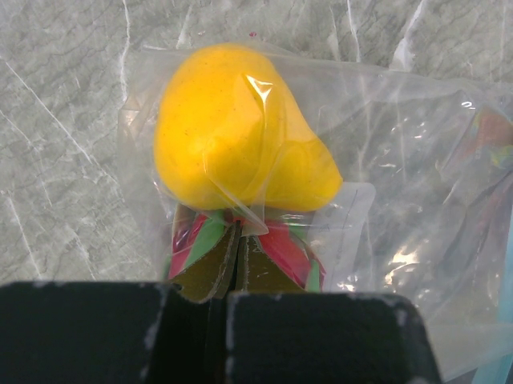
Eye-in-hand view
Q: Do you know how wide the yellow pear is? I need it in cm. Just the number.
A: 6.7
